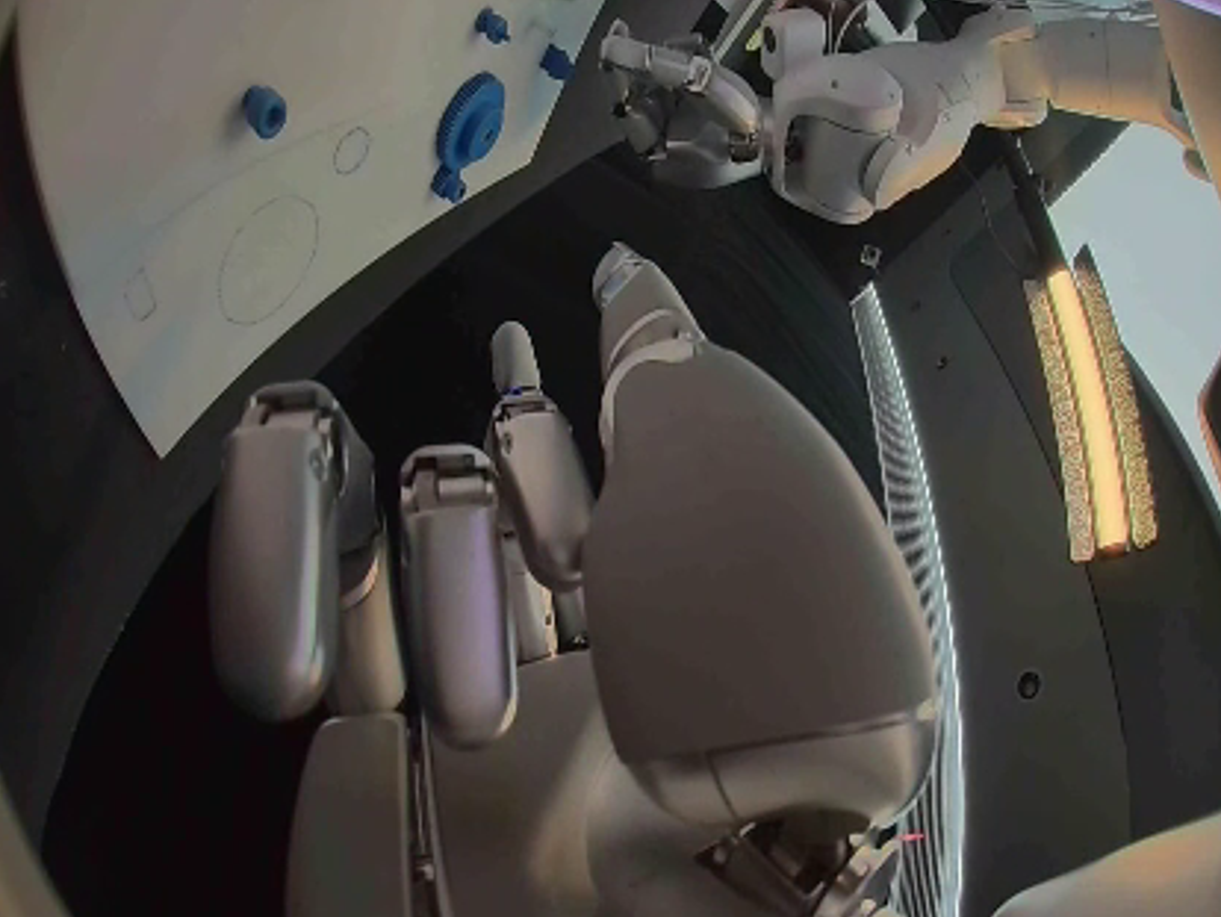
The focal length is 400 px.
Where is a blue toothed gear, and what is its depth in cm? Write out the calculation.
Position in the image: (470, 128)
Endpoints: (437, 192), (494, 79)
Size in pixels = sqrt((494 - 437)^2 + (192 - 79)^2) = 127 px
Real size ≈ 7.6 cm
Distance from the camera = focal length * real size / size in pixels = 400 * 7.6 / 127 = 23.9 cm
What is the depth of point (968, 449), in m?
1.300
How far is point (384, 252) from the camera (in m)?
0.254
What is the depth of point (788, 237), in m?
2.316
